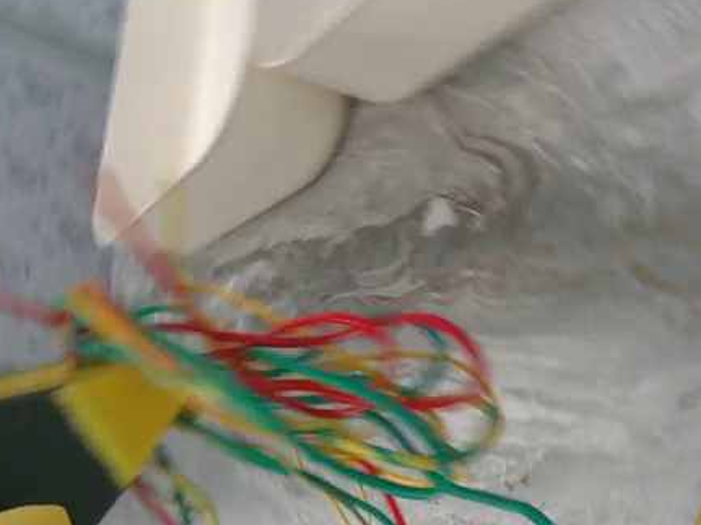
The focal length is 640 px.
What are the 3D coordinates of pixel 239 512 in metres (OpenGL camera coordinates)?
(-0.068, -0.155, -0.388)

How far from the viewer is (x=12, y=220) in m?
0.751

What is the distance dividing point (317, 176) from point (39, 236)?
50.8cm

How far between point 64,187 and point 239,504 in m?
0.552

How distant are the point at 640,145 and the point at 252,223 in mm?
296

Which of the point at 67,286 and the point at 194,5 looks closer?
the point at 194,5

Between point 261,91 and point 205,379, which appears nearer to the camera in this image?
point 205,379

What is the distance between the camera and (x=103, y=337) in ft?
0.621

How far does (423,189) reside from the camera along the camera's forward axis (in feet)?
1.030

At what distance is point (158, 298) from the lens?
23.12 inches

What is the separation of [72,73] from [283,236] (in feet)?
1.899

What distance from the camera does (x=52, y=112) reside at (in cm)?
81.7

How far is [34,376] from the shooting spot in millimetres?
207

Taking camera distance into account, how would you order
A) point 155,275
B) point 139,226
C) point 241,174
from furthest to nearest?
1. point 155,275
2. point 139,226
3. point 241,174

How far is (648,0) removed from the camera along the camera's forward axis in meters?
0.233

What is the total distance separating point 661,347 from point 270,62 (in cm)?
21.3

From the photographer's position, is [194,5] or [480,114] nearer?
[480,114]

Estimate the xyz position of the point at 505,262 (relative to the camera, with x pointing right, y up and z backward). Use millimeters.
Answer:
(64, 0, -260)

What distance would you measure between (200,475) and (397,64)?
0.310m

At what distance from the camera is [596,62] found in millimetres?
246

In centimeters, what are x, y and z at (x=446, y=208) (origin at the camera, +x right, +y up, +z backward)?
(4.5, 2.5, -29.7)

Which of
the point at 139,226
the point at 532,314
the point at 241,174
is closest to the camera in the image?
the point at 532,314

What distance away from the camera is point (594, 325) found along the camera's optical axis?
0.220 m
